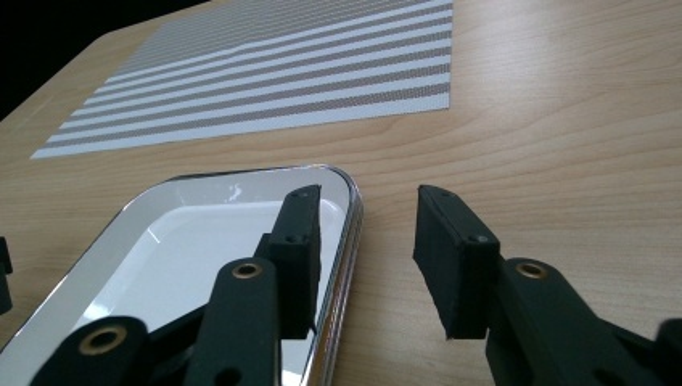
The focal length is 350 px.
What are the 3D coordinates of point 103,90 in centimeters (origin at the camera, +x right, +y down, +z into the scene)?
(-31.0, -13.6, 45.6)

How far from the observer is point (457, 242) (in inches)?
2.92

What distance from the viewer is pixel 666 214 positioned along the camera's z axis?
137mm

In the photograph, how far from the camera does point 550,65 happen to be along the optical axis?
20.9 centimetres

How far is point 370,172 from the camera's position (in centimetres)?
20.4

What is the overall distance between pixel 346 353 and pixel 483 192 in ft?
0.324

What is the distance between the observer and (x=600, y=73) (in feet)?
0.633

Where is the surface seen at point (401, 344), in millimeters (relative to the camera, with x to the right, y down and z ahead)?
(25, 60, 139)

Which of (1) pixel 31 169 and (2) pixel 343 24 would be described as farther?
(1) pixel 31 169

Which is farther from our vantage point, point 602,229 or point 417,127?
point 417,127

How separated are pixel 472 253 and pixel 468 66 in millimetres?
198

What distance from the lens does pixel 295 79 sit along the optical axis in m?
0.300

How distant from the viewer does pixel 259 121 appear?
0.278m

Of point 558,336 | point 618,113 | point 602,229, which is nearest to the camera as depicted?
point 558,336

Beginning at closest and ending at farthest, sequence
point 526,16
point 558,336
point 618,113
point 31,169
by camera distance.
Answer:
point 558,336, point 618,113, point 526,16, point 31,169

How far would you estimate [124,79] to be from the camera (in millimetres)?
454

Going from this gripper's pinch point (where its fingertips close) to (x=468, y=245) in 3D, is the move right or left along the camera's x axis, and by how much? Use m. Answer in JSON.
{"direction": "right", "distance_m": 0.018}

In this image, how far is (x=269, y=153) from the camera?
0.248 meters

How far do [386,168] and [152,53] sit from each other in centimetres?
44.1

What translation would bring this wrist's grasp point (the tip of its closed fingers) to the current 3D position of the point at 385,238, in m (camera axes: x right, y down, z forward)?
(0.014, 0.014, 0.061)

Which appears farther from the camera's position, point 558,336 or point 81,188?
point 81,188

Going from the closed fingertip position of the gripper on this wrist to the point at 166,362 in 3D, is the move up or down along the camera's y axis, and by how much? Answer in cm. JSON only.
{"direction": "down", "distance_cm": 2.2}

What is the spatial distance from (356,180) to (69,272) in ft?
0.534

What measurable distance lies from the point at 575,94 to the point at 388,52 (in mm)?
138

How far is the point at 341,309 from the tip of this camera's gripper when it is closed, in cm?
4.4

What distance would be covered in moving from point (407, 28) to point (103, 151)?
313 mm

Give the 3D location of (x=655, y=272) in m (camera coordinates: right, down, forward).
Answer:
(0.116, 0.029, 0.127)
